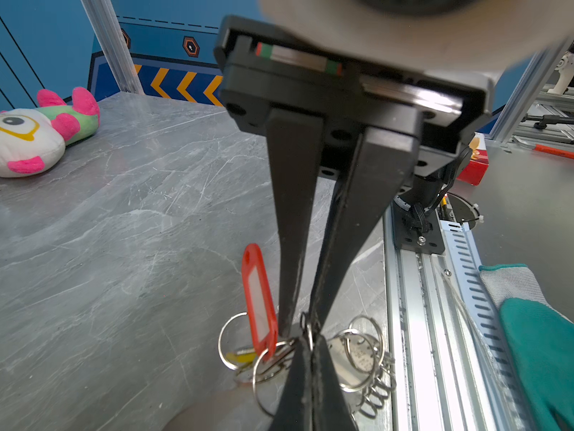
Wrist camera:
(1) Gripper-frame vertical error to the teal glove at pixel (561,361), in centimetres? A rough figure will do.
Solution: 15cm down.
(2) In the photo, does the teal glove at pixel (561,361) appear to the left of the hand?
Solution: No.
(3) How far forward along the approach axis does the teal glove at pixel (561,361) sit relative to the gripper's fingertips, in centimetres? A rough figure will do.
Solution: Approx. 9cm.
